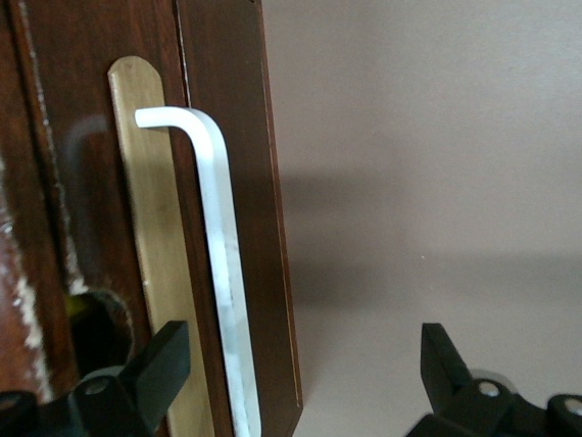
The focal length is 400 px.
how far to strafe and how far to raise or lower to aim at the pale brass-coloured plate at (152,201)
(Unit: cm) Leave out the unit. Use signs: + is left and down.

[6.1, -6.0]

Where along the depth axis is the pale brass-coloured plate at (152,201), counting from the camera (cm)? Leave out the unit.

15.8

